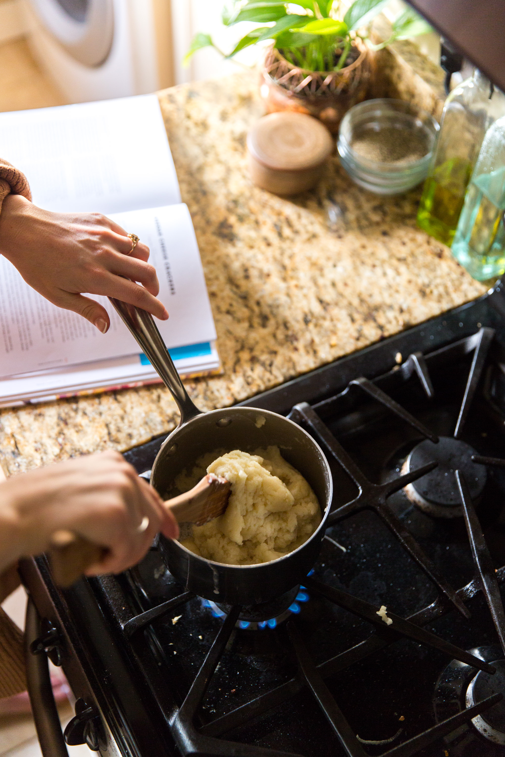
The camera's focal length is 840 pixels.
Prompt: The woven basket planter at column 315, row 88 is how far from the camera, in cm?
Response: about 111.2 centimetres

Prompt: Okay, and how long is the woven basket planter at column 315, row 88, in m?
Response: about 0.143 metres

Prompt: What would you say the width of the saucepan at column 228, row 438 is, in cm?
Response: about 15.2 centimetres

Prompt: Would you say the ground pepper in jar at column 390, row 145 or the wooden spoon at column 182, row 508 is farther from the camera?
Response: the ground pepper in jar

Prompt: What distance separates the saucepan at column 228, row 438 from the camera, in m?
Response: about 0.830 metres

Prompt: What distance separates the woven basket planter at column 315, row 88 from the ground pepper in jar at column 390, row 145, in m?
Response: about 0.126 metres

